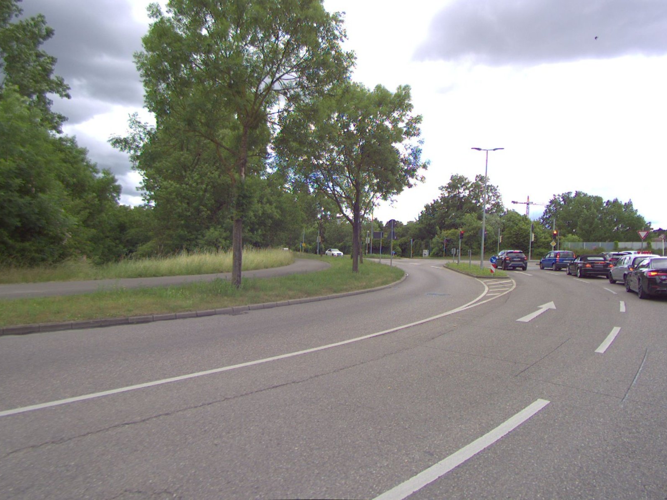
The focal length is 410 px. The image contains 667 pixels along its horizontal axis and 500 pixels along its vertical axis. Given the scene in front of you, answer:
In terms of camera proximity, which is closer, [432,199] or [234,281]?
[234,281]

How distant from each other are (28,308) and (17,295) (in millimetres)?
2211

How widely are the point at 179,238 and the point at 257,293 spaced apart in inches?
1213

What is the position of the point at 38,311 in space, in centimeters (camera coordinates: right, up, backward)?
(-567, -113, -768)

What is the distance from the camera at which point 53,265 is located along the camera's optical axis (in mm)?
15265

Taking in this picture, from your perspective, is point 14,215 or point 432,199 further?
point 432,199

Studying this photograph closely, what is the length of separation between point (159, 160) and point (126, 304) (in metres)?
4.84

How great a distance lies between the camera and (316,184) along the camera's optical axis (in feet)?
72.5

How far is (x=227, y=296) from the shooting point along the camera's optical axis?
10.9 metres

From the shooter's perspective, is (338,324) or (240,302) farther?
(240,302)

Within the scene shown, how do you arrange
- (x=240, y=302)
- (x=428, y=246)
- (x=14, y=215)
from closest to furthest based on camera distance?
(x=240, y=302) → (x=14, y=215) → (x=428, y=246)

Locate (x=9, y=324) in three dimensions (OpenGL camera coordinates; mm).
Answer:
(-5580, -1227, -6842)

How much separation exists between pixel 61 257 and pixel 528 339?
18875 mm

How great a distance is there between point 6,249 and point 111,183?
914 inches

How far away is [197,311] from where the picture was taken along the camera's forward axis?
9.33m

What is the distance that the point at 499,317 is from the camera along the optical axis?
967 centimetres

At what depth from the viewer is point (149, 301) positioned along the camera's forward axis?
943 cm

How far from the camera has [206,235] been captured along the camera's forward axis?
37.9 metres

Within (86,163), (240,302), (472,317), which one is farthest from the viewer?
(86,163)

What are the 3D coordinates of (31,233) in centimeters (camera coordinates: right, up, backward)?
(-1072, 58, -1415)

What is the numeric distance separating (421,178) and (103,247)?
28.5 m

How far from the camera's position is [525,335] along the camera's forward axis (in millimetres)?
7660

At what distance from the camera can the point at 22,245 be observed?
13566 mm
